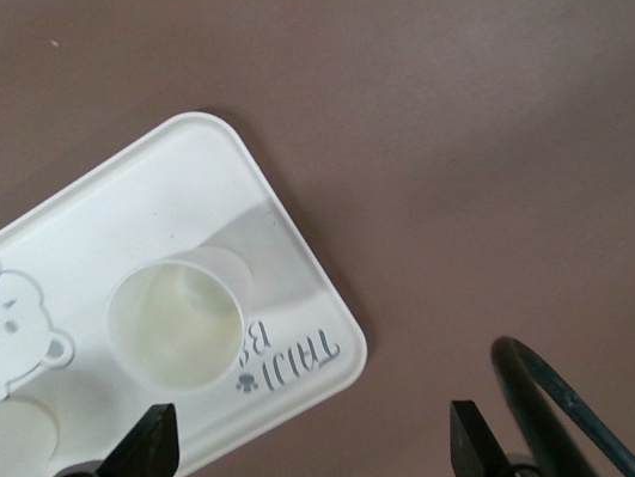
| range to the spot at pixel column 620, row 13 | 285mm. |
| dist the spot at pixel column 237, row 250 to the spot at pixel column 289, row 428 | 144mm. |
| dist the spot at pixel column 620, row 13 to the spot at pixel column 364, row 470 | 370mm. |
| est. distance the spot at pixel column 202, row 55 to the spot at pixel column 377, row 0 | 118mm. |
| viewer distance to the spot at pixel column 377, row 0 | 291mm. |
